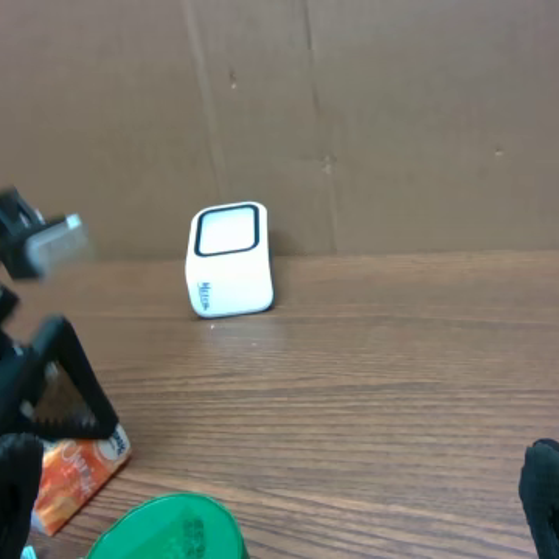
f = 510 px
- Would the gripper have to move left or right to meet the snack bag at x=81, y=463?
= left
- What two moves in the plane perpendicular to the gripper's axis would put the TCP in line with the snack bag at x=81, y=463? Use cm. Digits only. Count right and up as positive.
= -13.5, -17.9
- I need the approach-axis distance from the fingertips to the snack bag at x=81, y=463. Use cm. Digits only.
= 17.8
